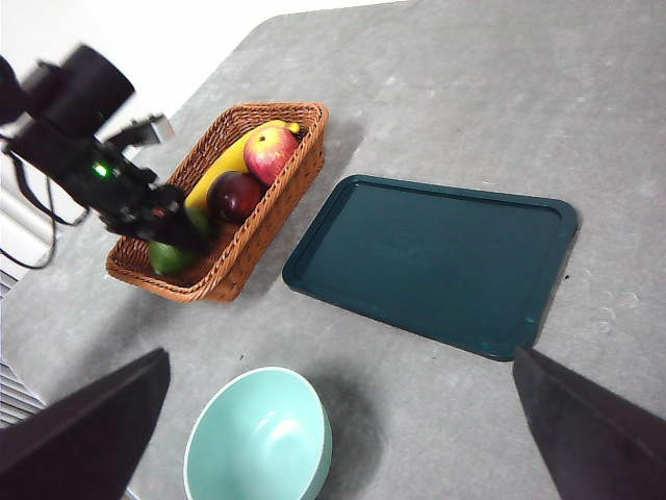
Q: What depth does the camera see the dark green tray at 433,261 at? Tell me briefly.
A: The camera is 44.8 cm from the dark green tray at 433,261.
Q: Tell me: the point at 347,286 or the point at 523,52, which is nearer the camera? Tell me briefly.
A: The nearer one is the point at 347,286.
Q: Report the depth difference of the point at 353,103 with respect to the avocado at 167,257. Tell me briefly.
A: The point at 353,103 sits 13.5 cm further back.
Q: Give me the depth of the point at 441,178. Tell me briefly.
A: Roughly 51.2 cm from the viewpoint.
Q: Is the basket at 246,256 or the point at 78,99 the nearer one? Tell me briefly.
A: Going with the point at 78,99.
